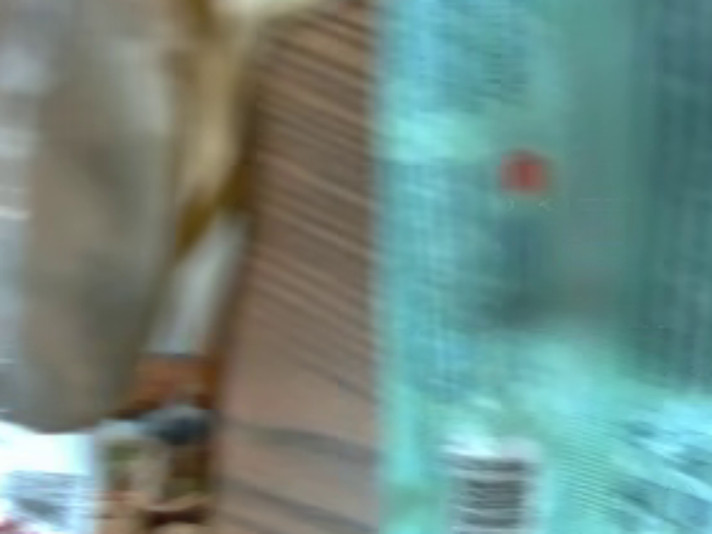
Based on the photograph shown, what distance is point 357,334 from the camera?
0.520 feet

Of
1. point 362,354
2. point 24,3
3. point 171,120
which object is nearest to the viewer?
point 24,3

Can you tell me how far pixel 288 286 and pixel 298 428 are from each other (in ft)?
0.10

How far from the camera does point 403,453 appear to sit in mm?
159

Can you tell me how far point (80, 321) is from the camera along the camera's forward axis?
0.14m

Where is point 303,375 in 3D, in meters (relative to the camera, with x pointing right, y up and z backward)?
(-0.011, -0.022, -0.165)

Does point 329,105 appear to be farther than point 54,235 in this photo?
Yes

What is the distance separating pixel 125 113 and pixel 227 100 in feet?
0.08

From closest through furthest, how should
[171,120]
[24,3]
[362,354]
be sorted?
[24,3] → [171,120] → [362,354]

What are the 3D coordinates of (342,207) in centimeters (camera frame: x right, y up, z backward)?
(-0.3, 1.1, -15.3)

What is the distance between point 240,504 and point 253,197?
0.226ft

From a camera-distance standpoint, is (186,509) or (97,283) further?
(186,509)

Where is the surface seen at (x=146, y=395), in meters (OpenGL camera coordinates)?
(-0.039, -0.024, -0.152)

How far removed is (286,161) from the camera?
0.510ft

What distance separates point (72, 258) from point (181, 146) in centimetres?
2.6

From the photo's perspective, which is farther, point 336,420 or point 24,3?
point 336,420

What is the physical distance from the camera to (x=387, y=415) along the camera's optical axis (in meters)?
0.16

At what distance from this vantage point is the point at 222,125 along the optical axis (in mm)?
146

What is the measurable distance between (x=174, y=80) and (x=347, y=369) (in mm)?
64

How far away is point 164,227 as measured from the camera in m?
0.14

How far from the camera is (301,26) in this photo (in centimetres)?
14.8

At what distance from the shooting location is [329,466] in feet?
0.55

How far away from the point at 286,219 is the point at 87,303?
4.2 centimetres
